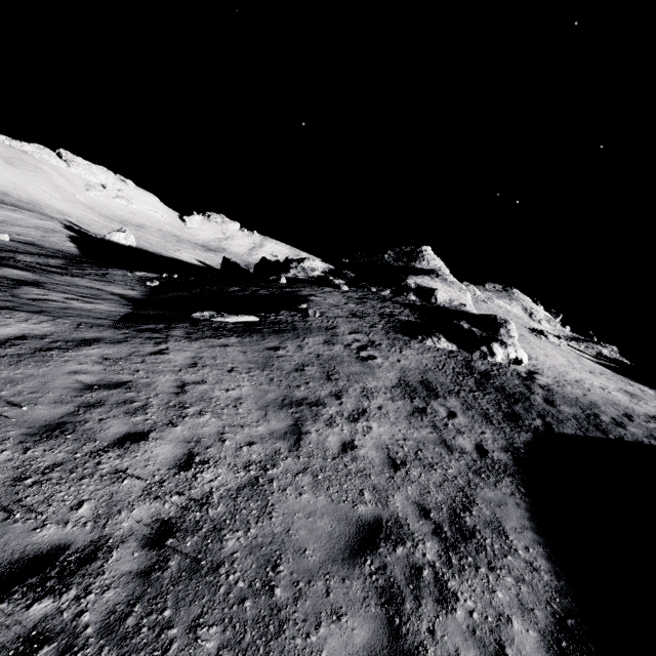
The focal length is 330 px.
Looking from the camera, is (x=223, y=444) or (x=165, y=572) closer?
(x=165, y=572)

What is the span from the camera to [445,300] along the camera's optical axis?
31.9 meters

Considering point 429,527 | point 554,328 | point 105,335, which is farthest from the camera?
point 554,328

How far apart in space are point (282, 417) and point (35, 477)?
4.31 m

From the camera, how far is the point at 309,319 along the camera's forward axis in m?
18.1

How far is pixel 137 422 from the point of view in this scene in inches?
235

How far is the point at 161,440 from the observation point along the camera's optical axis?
5684 mm

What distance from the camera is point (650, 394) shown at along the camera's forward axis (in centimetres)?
2883

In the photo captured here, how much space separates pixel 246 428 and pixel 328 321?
12.1 meters

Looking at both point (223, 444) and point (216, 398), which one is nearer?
point (223, 444)

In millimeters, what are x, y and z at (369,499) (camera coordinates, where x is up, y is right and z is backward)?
(-2967, 717, -5668)

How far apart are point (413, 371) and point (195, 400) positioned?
9.40 metres

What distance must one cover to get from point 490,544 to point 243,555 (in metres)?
4.00

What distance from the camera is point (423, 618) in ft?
12.6

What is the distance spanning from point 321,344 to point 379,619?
1081 centimetres

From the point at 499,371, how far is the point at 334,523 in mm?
15180

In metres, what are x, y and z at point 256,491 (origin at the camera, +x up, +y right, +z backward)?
(-2.58, -1.13, -5.18)

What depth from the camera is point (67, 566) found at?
349cm

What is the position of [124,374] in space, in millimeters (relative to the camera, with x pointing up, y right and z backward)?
(-1065, -4645, -7488)

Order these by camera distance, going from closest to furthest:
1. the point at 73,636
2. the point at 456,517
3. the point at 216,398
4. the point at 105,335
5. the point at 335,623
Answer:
the point at 73,636
the point at 335,623
the point at 456,517
the point at 216,398
the point at 105,335

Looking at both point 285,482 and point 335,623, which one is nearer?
point 335,623

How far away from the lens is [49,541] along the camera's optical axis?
12.0 ft

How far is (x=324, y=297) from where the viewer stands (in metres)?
24.8
